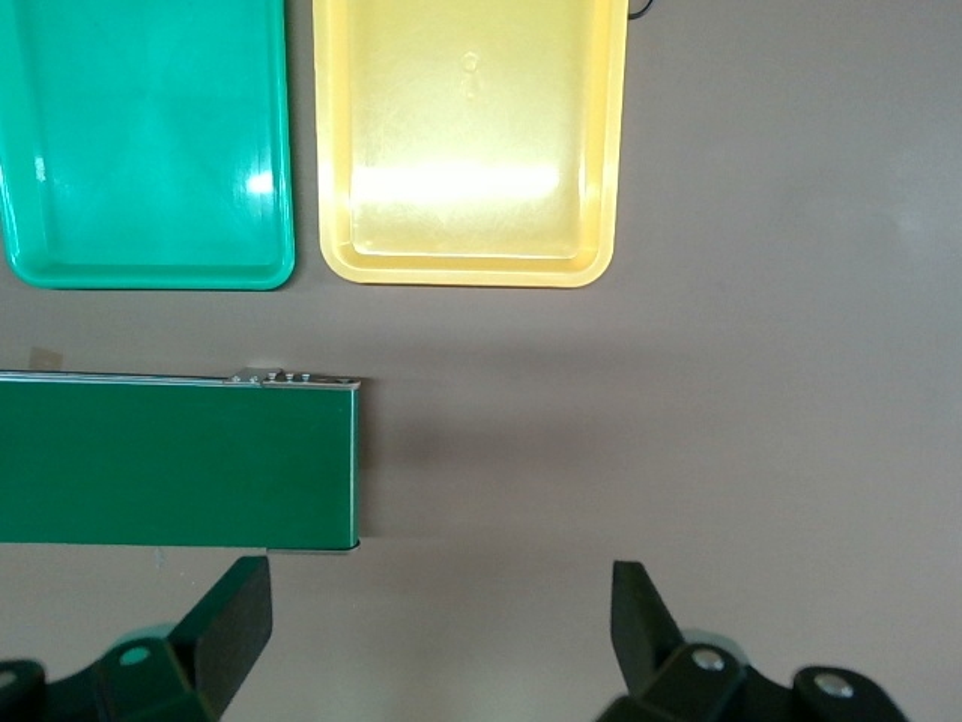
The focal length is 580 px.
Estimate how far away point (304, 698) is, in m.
0.626
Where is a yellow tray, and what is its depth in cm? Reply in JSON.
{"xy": [469, 116], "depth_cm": 52.7}
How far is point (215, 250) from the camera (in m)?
0.539
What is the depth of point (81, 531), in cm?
51.0
